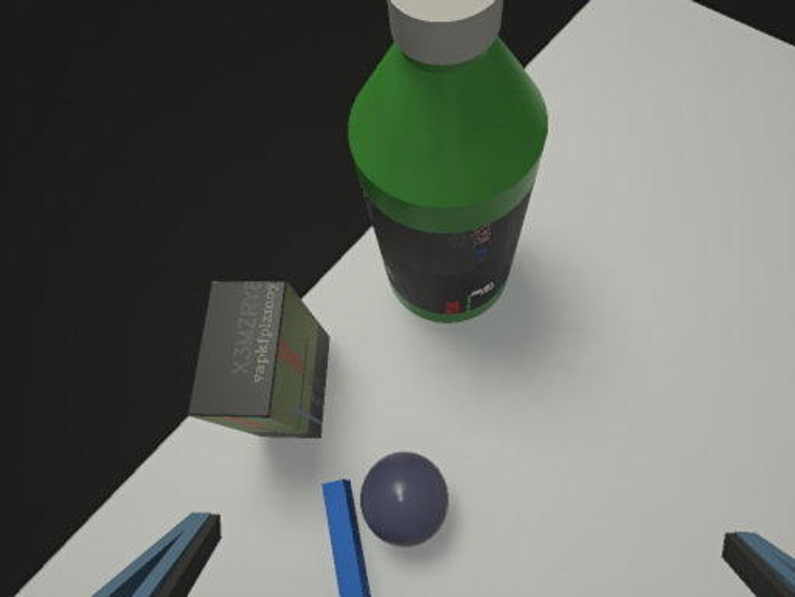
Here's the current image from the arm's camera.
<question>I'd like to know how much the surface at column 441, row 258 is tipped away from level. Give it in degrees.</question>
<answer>90</answer>
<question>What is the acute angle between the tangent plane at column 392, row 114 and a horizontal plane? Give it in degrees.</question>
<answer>58</answer>
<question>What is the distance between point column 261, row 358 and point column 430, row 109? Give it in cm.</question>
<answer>11</answer>
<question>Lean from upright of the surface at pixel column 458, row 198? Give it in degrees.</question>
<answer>31</answer>
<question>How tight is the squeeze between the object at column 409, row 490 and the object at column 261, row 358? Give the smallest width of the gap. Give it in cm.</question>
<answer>3</answer>
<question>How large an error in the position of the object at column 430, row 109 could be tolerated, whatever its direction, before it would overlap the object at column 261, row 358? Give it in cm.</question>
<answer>4</answer>
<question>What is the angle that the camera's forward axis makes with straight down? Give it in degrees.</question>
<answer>22</answer>
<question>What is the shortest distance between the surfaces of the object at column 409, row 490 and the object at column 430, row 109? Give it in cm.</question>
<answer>7</answer>
